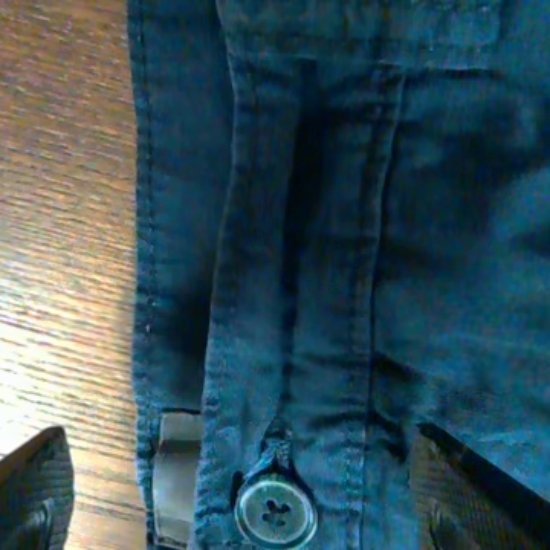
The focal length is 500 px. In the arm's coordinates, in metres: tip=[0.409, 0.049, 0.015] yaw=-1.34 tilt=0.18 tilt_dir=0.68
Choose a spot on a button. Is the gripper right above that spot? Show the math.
Button: at (274, 509)
Spot straight below the gripper: (245, 414)
Gap right in the image ≈ 0.007 m
Gap up in the image ≈ -0.023 m
Image right, in the arm's axes = (cos(yaw), sin(yaw)) = (cos(-1.34), sin(-1.34)) = (0.229, -0.973)
Image up, in the arm's axes = (-sin(yaw), cos(yaw)) = (0.973, 0.229)
Move = gap right · image right + gap up · image up = 0.007 · (0.229, -0.973) + (-0.023) · (0.973, 0.229) = (-0.021, -0.012) m
Goal = tip + move = (0.409, 0.049) + (-0.021, -0.012) = (0.388, 0.037) m
Length of the move = √((-0.021)² + (-0.012)²) = 0.024 m
Lined up (within 0.02 m)? 0.024 ≥ 0.02, so no
